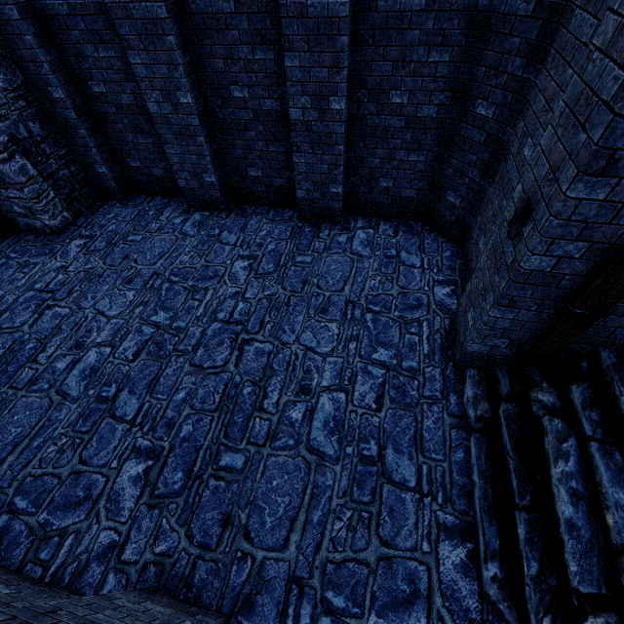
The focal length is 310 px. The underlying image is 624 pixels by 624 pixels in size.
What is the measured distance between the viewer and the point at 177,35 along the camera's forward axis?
16.4ft

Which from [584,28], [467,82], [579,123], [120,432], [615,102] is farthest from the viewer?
[467,82]

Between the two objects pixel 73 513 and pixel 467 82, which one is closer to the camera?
pixel 73 513

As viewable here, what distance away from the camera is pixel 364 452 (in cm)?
396

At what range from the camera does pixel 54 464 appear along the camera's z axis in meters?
4.02

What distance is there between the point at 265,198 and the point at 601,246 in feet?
20.3

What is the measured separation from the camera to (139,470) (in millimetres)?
3938

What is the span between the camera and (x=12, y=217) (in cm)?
683

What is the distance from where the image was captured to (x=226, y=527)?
3.53 meters

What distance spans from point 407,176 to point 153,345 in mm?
5615

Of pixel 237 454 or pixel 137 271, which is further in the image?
pixel 137 271

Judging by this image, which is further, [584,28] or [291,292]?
[291,292]

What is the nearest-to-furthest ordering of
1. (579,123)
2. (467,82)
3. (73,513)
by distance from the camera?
1. (579,123)
2. (73,513)
3. (467,82)

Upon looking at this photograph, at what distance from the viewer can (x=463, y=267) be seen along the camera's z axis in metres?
5.91

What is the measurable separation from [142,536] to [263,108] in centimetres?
677

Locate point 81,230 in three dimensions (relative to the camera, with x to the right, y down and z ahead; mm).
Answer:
(-5292, -1868, 7160)

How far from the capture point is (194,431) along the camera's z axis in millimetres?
4211

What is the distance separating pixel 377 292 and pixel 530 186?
2.90 metres

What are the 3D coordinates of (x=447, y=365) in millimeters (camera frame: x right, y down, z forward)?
(2025, 797, 4680)

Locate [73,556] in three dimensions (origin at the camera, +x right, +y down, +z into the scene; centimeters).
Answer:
(-261, 268, 342)

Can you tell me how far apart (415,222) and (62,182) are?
7.90m

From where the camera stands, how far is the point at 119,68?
580 centimetres

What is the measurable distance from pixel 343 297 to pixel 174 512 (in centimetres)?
390
